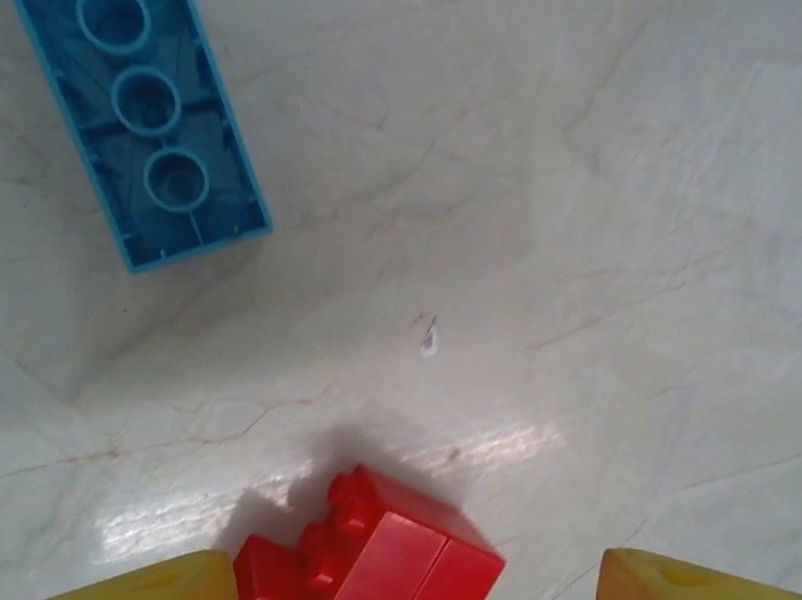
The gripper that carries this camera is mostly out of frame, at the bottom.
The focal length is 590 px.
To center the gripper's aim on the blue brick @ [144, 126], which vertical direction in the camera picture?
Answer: up
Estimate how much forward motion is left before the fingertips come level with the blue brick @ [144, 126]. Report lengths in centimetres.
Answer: 6.3 cm
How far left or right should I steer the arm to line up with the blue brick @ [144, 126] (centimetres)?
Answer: 5.7 cm to the left
